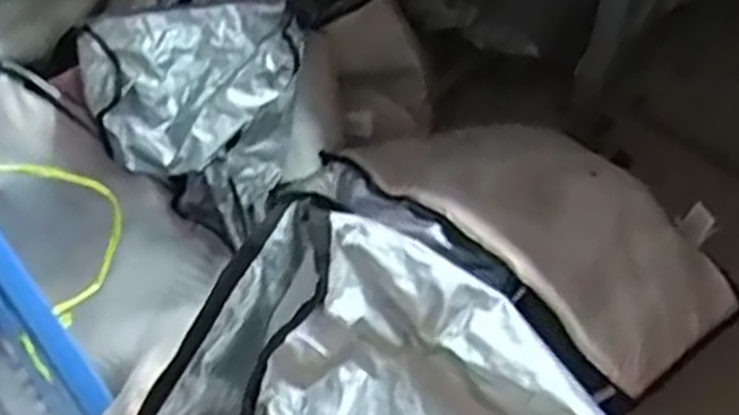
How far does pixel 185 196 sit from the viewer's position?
3.969ft

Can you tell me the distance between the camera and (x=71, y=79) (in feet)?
3.833

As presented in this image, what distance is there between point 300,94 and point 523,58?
0.547m

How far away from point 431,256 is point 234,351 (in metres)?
0.123

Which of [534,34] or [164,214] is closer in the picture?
[164,214]

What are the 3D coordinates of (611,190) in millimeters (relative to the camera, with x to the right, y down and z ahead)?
(339, -24, 1267)

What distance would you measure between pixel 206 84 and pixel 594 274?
567 mm

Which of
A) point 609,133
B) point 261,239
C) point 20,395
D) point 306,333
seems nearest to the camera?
point 306,333

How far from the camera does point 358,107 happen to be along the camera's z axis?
1478mm

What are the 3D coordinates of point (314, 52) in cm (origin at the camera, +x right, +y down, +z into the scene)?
(-8.5, -23.7, 136.3)

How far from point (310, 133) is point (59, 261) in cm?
39.6

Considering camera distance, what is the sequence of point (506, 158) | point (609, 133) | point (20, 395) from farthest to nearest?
point (609, 133)
point (506, 158)
point (20, 395)

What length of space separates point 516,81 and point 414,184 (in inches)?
21.10

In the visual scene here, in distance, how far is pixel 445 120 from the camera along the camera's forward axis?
176.7 cm

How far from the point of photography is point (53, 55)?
1205 millimetres

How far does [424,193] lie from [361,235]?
2.591 feet

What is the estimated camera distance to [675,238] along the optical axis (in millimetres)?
1262

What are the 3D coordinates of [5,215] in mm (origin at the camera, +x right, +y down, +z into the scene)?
(-491, 11, 1186)

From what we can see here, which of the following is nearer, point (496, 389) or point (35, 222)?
point (496, 389)

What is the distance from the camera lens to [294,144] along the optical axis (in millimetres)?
1268

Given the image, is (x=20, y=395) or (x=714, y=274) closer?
(x=20, y=395)

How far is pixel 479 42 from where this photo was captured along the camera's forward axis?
1637 mm

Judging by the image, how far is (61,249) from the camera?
48.29 inches
